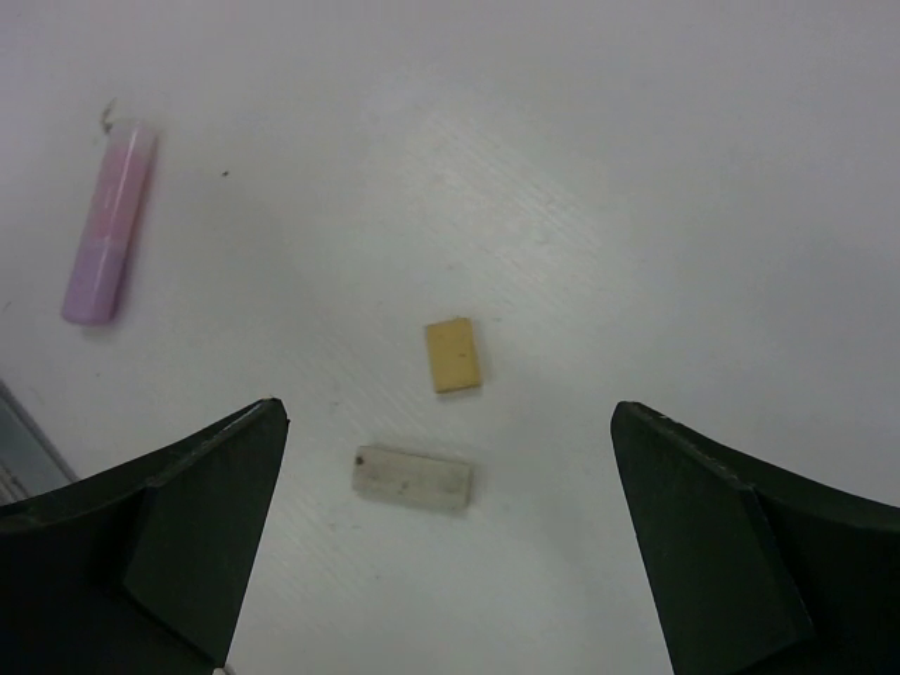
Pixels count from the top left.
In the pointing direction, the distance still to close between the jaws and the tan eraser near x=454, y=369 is 74 mm.
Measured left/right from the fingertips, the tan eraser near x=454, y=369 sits 4 mm right.
